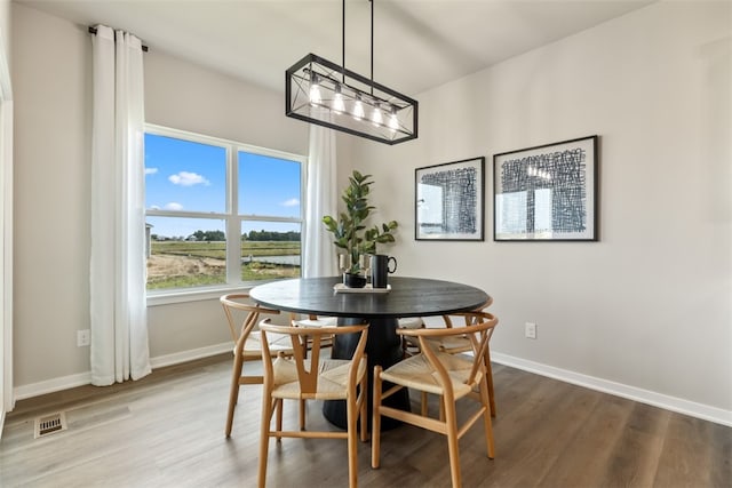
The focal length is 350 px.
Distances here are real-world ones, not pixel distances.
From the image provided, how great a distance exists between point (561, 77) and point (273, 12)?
227cm

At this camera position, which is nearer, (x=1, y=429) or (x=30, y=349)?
(x=1, y=429)

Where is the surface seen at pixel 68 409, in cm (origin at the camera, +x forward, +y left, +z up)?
(223, 193, -107)

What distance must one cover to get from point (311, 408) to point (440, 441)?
0.84 metres

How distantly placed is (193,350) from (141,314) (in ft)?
2.03

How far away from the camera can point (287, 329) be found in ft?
4.53

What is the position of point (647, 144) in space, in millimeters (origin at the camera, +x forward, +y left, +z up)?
(2377, -1942, 685)

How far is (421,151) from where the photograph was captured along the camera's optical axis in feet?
12.3

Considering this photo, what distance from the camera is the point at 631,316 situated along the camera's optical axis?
2465mm

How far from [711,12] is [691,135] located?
753 millimetres

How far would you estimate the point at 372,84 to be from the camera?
2.10 m

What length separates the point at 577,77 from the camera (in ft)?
8.84

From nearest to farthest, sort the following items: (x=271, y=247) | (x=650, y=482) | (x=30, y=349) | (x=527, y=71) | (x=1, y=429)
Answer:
(x=650, y=482), (x=1, y=429), (x=30, y=349), (x=527, y=71), (x=271, y=247)

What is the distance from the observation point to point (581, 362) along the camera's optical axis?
2.69 metres

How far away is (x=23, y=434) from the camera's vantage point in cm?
193

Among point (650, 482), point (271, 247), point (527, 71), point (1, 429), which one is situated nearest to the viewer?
point (650, 482)

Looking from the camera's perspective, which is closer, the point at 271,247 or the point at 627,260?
the point at 627,260

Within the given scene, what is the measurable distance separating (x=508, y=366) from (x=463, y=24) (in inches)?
111

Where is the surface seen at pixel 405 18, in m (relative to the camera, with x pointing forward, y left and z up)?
(2.49, -0.28, 1.63)

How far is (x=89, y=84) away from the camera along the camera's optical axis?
8.71 ft

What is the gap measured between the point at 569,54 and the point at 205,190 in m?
3.40

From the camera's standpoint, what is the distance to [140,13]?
248 centimetres

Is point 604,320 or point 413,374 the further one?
point 604,320
